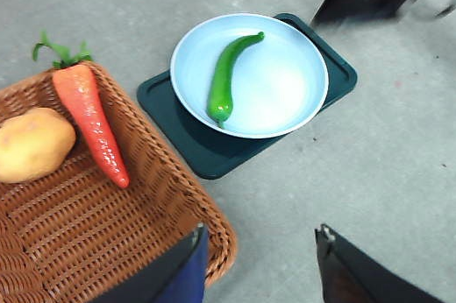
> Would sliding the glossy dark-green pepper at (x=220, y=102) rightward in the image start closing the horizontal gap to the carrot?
No
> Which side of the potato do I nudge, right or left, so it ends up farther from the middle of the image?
Right
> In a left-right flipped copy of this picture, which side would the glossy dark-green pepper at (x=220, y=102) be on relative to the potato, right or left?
Left
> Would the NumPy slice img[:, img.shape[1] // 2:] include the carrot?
No
